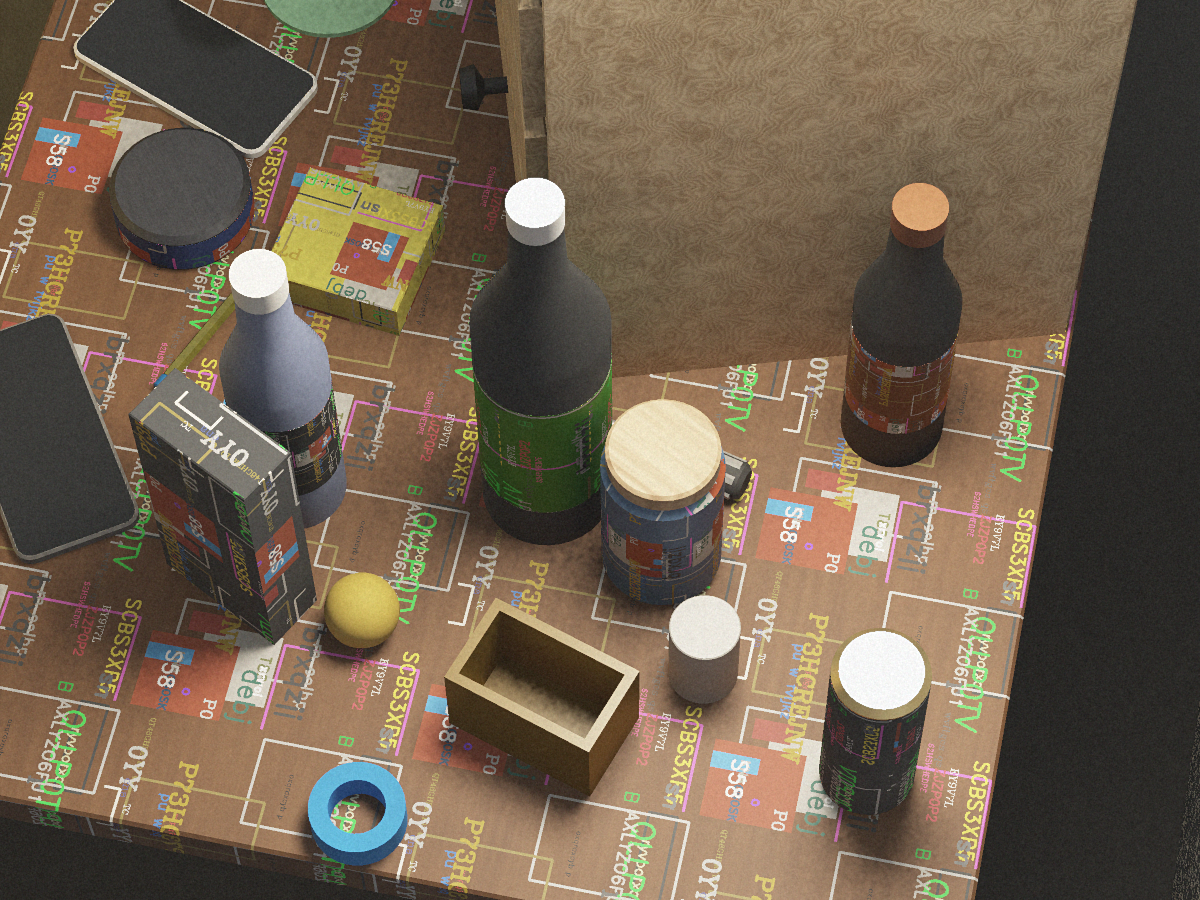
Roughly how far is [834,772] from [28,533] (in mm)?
487

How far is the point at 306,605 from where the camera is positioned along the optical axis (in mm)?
1950

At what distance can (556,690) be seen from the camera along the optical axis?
192.7 cm

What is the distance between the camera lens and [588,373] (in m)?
1.824

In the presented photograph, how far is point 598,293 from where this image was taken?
1.825 m

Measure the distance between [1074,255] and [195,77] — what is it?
561 millimetres

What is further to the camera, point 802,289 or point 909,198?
point 802,289

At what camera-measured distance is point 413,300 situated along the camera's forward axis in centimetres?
205.2

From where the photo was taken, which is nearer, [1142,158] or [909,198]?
[909,198]

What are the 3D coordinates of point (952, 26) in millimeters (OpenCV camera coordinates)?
(181, -217, 1756)

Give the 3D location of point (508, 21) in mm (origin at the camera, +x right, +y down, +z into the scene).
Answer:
(-51, -240, 1918)

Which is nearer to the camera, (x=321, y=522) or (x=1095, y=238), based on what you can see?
(x=321, y=522)

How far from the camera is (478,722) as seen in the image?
189.6cm

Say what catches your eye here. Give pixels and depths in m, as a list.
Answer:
- pencil (201,337): 2.036 m
- cylinder (704,649): 1.878 m

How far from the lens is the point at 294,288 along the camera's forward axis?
2037 mm

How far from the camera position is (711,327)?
199.1 centimetres

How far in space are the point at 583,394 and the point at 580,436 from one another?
0.043 meters

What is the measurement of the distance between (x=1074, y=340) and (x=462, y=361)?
111.8 centimetres
